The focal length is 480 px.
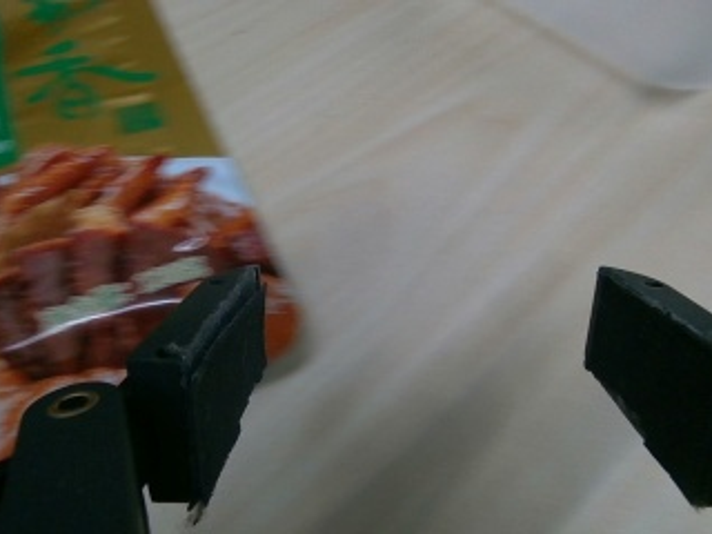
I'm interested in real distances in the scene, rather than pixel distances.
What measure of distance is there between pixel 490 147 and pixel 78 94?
145 millimetres

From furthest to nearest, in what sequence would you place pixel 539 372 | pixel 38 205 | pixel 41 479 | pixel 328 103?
1. pixel 328 103
2. pixel 38 205
3. pixel 539 372
4. pixel 41 479

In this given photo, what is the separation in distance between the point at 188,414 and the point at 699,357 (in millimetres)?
74

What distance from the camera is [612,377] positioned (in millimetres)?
88

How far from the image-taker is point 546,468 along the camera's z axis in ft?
0.391

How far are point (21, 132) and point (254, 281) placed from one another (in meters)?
0.126

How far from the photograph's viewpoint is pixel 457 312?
0.454 ft

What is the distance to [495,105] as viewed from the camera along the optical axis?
168 millimetres

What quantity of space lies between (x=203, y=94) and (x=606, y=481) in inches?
7.06

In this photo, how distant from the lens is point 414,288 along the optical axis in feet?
0.467

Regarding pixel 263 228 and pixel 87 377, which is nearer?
pixel 87 377

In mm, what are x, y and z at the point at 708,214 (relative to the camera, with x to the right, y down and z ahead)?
(110, -16, 143)

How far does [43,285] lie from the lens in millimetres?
140

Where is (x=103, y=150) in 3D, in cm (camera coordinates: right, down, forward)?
(-8.2, -3.8, 16.3)

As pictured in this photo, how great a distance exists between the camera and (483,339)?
134mm

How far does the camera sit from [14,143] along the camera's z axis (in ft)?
0.538

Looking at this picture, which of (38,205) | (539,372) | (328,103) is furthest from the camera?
(328,103)

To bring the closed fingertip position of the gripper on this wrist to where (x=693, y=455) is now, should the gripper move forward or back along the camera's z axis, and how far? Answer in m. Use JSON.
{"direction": "back", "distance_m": 0.044}

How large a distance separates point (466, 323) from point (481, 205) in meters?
0.040

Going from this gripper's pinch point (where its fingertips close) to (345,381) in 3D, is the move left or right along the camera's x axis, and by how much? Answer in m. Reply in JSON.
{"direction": "left", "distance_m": 0.019}

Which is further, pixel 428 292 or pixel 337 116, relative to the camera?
pixel 337 116

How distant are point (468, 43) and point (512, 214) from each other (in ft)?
0.248

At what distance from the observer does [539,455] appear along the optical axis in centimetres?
12.1

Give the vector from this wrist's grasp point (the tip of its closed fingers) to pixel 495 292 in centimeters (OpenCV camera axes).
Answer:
(2.4, 0.0, 2.7)

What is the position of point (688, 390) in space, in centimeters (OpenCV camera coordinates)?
(5.1, 1.9, 7.0)

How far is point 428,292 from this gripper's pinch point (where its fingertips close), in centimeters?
2.9
